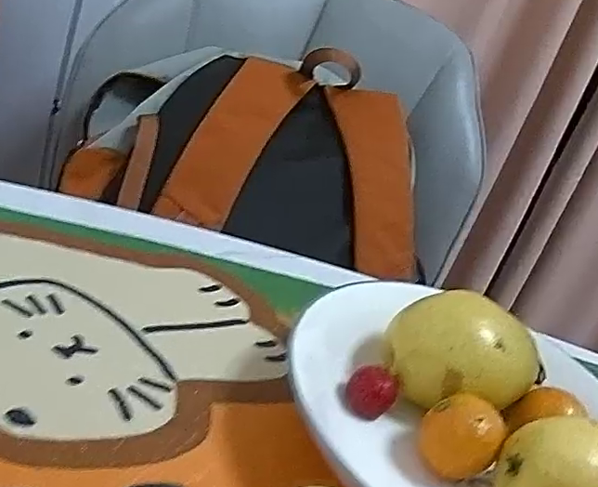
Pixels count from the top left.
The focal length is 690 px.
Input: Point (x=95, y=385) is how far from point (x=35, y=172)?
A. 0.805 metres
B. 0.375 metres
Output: A
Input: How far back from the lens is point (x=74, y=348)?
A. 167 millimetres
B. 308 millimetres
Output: B
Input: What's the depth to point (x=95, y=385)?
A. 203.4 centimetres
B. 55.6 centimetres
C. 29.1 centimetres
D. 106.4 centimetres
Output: C
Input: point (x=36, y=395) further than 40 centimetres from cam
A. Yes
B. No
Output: B
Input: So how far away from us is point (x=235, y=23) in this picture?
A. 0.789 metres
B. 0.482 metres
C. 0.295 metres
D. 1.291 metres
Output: A
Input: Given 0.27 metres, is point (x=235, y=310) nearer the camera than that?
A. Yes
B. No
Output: B
